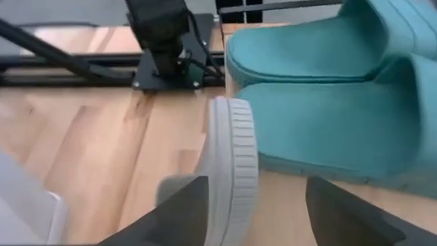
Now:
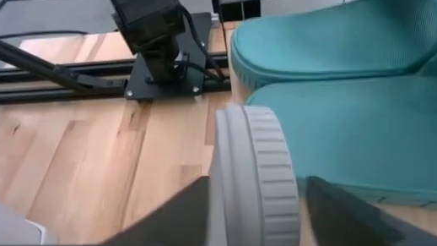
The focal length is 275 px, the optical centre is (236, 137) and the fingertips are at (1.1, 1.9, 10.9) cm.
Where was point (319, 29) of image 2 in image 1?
[301, 39]
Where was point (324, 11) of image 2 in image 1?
[307, 25]
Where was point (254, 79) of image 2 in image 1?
[243, 79]
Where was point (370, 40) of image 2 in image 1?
[340, 51]
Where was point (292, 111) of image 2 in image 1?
[270, 105]
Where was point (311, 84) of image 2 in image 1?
[288, 85]
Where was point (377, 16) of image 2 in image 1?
[349, 32]
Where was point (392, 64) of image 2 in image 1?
[354, 73]
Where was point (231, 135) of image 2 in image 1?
[217, 122]
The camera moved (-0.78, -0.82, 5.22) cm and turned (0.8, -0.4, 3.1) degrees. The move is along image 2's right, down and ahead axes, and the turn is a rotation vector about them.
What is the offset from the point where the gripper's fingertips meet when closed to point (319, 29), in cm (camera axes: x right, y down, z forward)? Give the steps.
Match in image 1: (301, 39)
Lens distortion: small
Corrected for the turn = (301, 39) rotated by (-0.8, 0.4, -3.1) degrees = (297, 40)
Parallax in x = 297 - 319 = -22 px
Pixels from centre = 297 - 236 = 61 px
Depth = (focal length × move right - pixels from centre × move ahead) / parallax = (275 × (-0.78) - 61 × 5.22) / (-22) = (-214.5 - 318.42) / (-22) = -532.92 / (-22) = 24.2 cm
Right of the camera = (x - centre x) × depth / focal length = (319 - 236) × 24.2 / 275 = 7.3 cm
Down from the camera = (y - centre y) × depth / focal length = (29 - 137) × 24.2 / 275 = -9.5 cm
From the fingertips = (right, down, depth) - fingertips = (7.3, -9.5, 24.2) - (1.1, 1.9, 10.9) = (6.2, -11.4, 13.3) cm
Is that point where the fingertips would close? no
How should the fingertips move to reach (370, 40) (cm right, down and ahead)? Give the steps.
Match in image 1: (340, 51)
Lens distortion: small
Corrected for the turn = (340, 51) rotated by (-0.8, 0.4, -3.1) degrees = (337, 49)
Parallax in x = 337 - 370 = -33 px
Pixels from centre = 337 - 236 = 101 px
Depth = (focal length × move right - pixels from centre × move ahead) / parallax = (275 × (-0.78) - 101 × 5.22) / (-33) = (-214.5 - 527.22) / (-33) = -741.72 / (-33) = 22.5 cm
Right of the camera ≈ 11.1 cm
Down from the camera ≈ -8.0 cm
From the fingertips = (right, down, depth) - fingertips = (11.1, -8.0, 22.5) - (1.1, 1.9, 10.9) = (10.0, -9.9, 11.6) cm
Is that point where the fingertips would close? no
